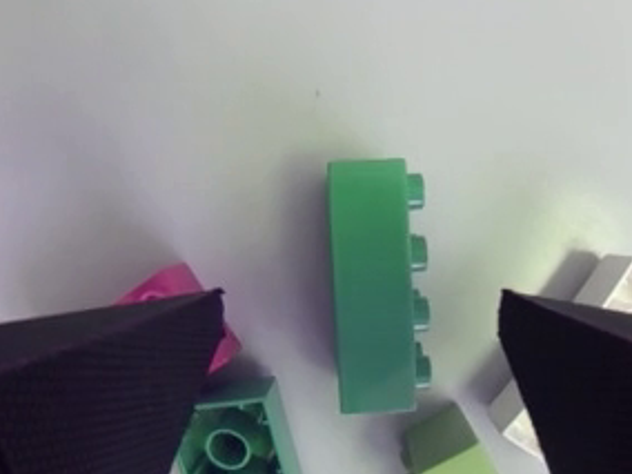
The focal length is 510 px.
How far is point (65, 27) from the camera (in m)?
0.15
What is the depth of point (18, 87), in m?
0.15
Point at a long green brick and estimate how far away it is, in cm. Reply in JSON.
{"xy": [377, 281], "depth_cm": 11.8}
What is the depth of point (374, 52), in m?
0.15
